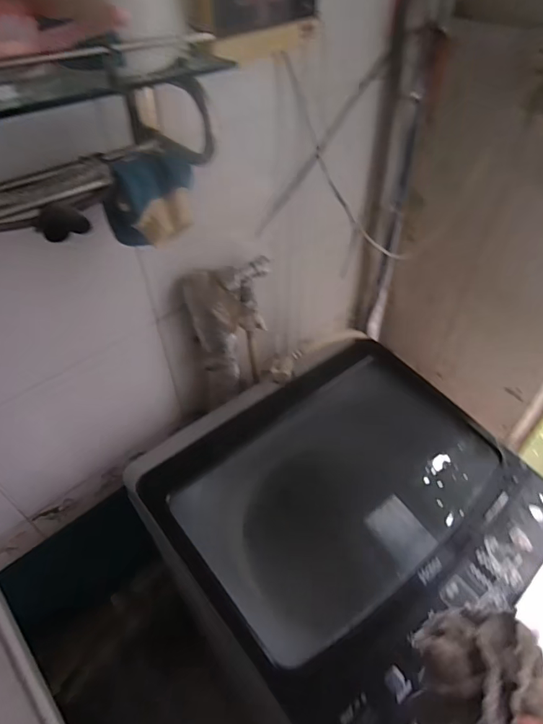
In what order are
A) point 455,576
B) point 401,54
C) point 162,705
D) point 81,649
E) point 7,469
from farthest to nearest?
point 162,705
point 81,649
point 401,54
point 7,469
point 455,576

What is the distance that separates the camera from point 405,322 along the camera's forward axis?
1262 millimetres

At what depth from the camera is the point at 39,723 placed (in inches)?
22.00

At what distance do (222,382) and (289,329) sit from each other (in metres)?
0.229

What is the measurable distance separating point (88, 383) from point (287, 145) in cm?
52.8

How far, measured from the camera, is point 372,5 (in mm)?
666

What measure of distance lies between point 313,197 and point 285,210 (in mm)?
56

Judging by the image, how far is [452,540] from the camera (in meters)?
0.633

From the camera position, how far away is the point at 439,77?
82.3 cm

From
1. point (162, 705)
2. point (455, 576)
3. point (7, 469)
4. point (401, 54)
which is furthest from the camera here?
point (162, 705)

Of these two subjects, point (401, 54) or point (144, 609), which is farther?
point (144, 609)

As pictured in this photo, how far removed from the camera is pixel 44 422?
0.751 m

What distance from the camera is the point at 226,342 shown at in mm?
781

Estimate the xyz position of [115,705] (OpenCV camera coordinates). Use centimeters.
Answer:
(-43.5, 96.1, 116.1)

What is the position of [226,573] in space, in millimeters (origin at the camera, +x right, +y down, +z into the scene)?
(-70, 328, 657)

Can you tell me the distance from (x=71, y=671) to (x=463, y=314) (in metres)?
1.268

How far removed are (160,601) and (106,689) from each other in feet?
0.842

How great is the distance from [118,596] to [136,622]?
0.272m

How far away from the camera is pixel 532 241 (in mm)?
877

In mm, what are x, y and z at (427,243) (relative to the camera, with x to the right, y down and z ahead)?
(357, -267, 1036)

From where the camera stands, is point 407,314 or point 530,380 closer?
point 530,380

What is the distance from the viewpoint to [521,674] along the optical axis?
335mm

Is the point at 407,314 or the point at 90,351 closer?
the point at 90,351
